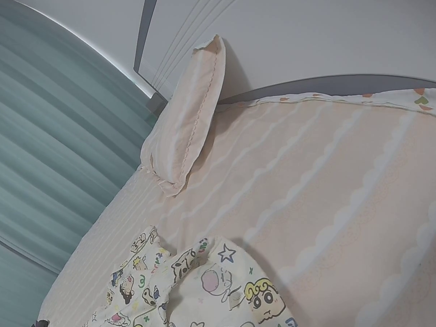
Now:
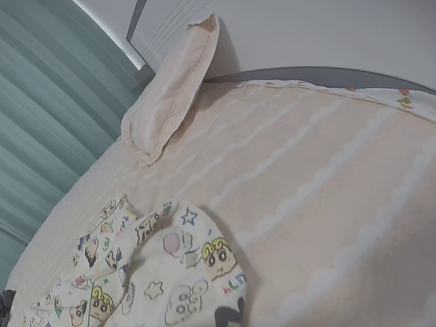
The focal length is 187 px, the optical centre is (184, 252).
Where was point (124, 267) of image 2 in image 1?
[163, 305]
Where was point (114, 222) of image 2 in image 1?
[147, 258]
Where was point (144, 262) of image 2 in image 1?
[182, 301]
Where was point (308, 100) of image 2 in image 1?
[327, 113]
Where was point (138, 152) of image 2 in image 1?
[161, 183]
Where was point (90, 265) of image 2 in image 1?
[127, 302]
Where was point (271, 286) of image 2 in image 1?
[319, 323]
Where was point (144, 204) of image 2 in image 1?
[176, 237]
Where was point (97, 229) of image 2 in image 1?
[129, 263]
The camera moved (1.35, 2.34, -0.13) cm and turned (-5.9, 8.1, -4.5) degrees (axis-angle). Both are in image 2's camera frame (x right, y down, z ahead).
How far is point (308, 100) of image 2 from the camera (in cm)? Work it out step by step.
In image 1: (327, 113)
Lens distortion: too large to triangulate
Depth by eye ≈ 22.5 cm
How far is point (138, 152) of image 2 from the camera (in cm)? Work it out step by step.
In image 1: (161, 183)
Lens distortion: too large to triangulate
Depth by eye ≈ 50.2 cm
